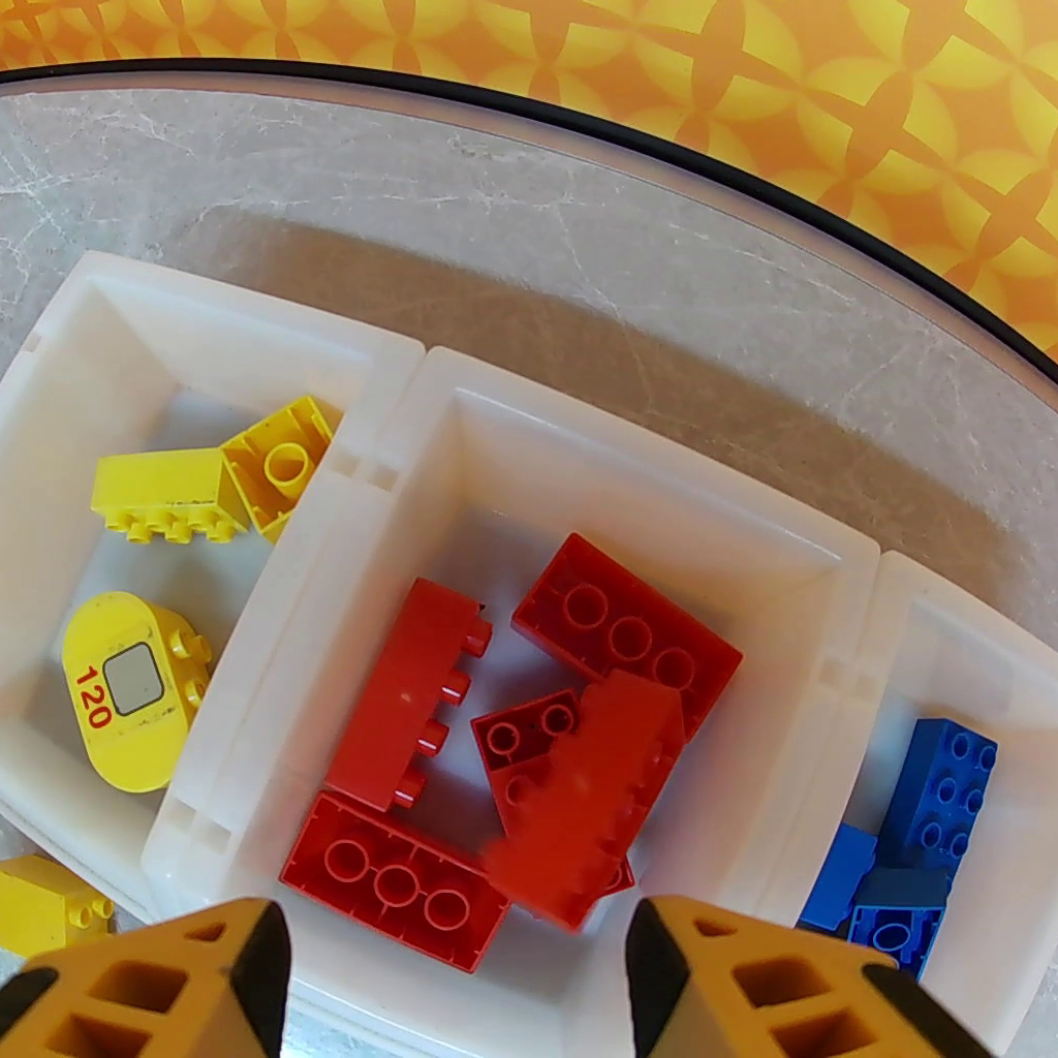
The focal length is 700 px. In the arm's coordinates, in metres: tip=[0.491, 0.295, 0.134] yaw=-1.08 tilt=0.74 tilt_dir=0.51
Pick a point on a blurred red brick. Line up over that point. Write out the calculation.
Blurred red brick: pixel (589, 805)
Where the gripper would land: (457, 827)
Gap right in the picture ≈ 0.035 m
Gap up in the picture ≈ 0.008 m
Picture right, in the arm's axes = (cos(yaw), sin(yaw)) = (cos(-1.08), sin(-1.08)) = (0.471, -0.882)
Picture up, in the arm's axes = (-sin(yaw), cos(yaw)) = (0.882, 0.471)
Move = gap right × picture right + gap up × picture up = 0.035 × (0.471, -0.882) + 0.008 × (0.882, 0.471) = (0.024, -0.027) m
Goal = tip + move = (0.491, 0.295) + (0.024, -0.027) = (0.515, 0.268) m
Distance to move = √(0.024² + (-0.027)²) = 0.036 m
Lined up before the move (within 0.02 m)? 0.036 ≥ 0.02, so no
